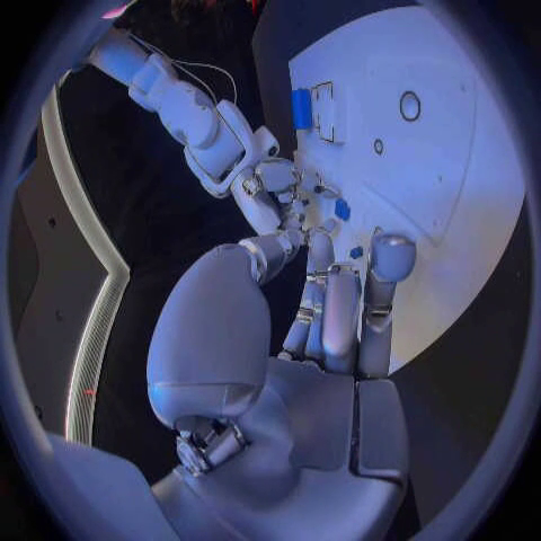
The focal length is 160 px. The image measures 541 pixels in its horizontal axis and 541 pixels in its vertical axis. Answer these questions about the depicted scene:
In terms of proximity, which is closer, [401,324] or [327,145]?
[401,324]

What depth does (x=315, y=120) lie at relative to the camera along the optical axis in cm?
21.1

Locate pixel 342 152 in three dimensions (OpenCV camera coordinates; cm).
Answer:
(10.2, -14.0, 18.8)

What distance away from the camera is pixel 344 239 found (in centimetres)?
24.1

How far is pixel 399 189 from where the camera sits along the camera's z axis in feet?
0.367

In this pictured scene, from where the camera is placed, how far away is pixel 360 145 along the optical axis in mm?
151

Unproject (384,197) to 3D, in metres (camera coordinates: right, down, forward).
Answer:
(0.124, -0.065, 0.136)

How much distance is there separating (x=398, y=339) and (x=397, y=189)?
0.157 m

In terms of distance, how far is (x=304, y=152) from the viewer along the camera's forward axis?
29.3cm

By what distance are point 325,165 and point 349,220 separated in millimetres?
96

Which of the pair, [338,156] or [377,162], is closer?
[377,162]

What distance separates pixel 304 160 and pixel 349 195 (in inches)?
5.91

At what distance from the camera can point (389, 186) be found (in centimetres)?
12.4

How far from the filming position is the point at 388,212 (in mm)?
138

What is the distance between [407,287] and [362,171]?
127 millimetres

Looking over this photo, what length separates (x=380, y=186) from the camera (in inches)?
5.37

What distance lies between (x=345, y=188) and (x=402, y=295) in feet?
0.481

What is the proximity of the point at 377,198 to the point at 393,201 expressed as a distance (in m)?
0.029

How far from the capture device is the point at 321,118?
18.2 cm

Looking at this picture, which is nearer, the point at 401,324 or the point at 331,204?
the point at 401,324

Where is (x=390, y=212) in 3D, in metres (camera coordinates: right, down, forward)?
(0.129, -0.051, 0.135)
